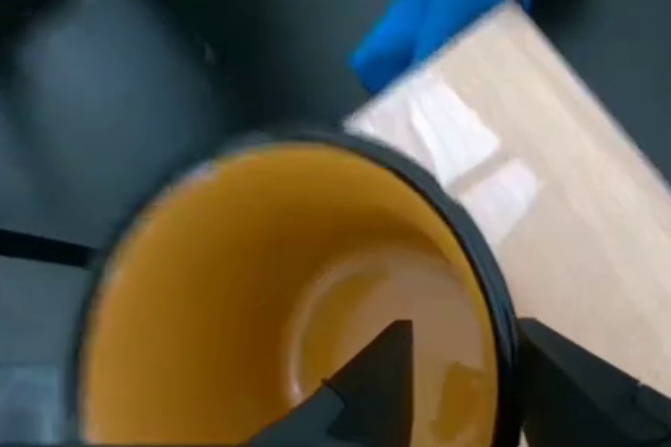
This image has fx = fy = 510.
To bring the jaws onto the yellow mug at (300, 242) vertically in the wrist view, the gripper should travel 9 mm up.
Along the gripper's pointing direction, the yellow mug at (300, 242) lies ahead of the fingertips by 37 mm.
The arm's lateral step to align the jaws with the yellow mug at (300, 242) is 42 mm to the left.
